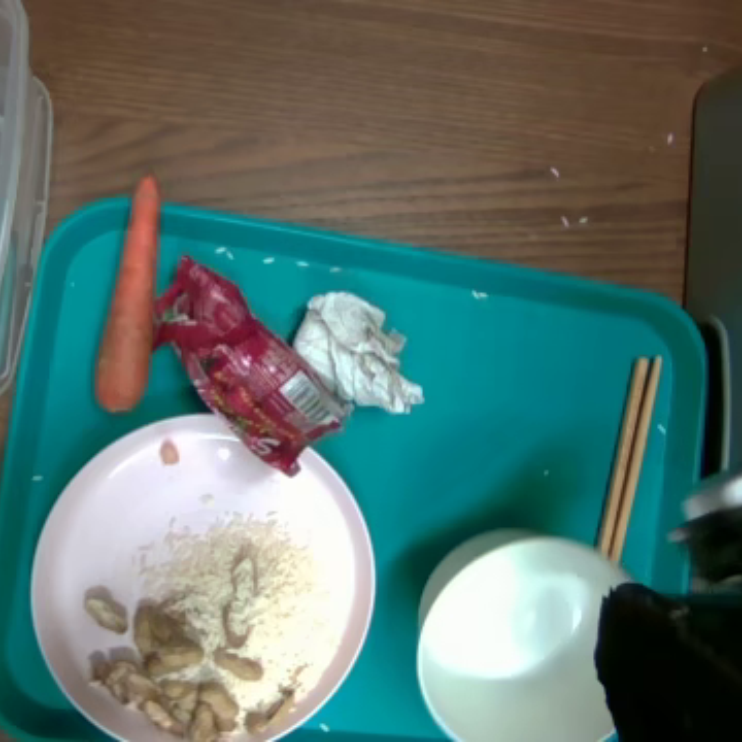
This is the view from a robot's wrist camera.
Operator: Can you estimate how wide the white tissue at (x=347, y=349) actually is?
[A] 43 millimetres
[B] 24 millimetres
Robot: A
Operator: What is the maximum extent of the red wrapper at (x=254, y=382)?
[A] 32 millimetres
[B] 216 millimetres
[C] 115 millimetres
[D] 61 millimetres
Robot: C
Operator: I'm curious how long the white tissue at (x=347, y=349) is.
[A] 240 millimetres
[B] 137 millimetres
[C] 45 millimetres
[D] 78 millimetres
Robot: D
